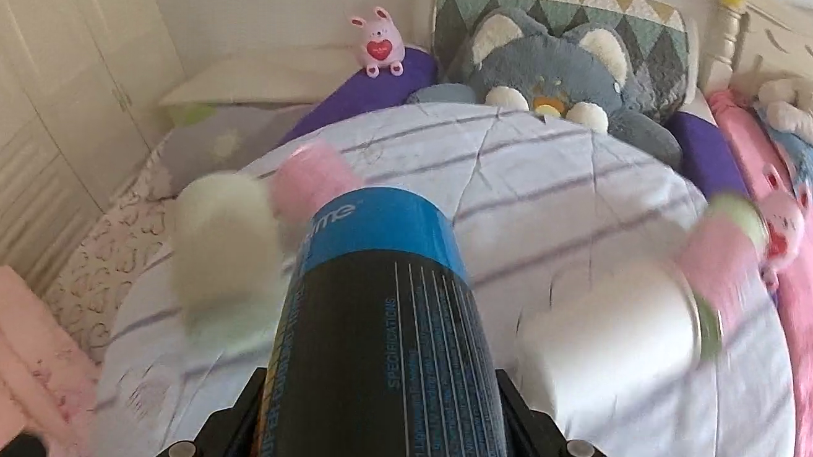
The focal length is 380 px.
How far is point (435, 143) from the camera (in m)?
0.344
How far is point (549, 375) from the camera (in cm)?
15.4
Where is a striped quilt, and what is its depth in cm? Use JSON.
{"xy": [541, 200], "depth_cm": 28.3}
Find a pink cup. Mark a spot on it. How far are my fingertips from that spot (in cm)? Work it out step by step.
Where the fingertips would meet: at (381, 385), depth ≈ 12.9 cm
Pink cup: at (315, 175), depth ≈ 24.3 cm
Forward = object depth - fingertip depth = 24.3 - 12.9 = 11.4 cm
Right of the fingertips ≈ -4.2 cm
Down from the fingertips ≈ -10.6 cm
Distance = sqrt(forward^2 + right^2 + down^2) = sqrt(11.4^2 + (-4.2)^2 + (-10.6)^2) = 16.1 cm
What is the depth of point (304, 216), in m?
0.247
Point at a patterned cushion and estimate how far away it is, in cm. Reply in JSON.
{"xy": [651, 30], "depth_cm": 57.3}
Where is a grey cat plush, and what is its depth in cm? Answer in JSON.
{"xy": [576, 77], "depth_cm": 63.6}
